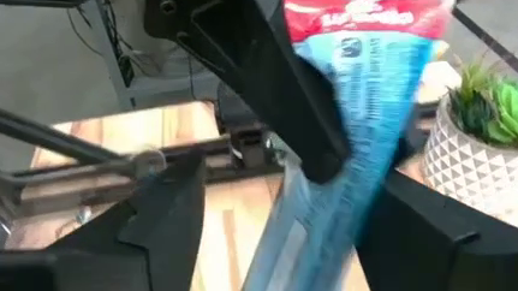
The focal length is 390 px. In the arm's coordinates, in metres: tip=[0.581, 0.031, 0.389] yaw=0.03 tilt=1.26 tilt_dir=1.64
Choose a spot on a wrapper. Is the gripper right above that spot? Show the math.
Wrapper: at (363, 34)
Going straight down, the gripper lands at: (281, 167)
Offset right in the image ≈ 0.020 m
Offset up in the image ≈ -0.001 m
Image right, in the arm's axes = (cos(yaw), sin(yaw)) = (cos(0.03), sin(0.03)) = (1.000, 0.030)
Image up, in the arm's axes = (-sin(yaw), cos(yaw)) = (-0.030, 1.000)
Move = offset right × image right + offset up × image up = 0.020 × (1.000, 0.030) + (-0.001) × (-0.030, 1.000) = (0.020, 0.000) m
Target = tip + move = (0.581, 0.031) + (0.020, 0.000) = (0.601, 0.031) m
Distance to move = √(0.020² + 0.000²) = 0.02000 m
Lined up (within 0.02 m)? 0.02000 ≥ 0.02, so no
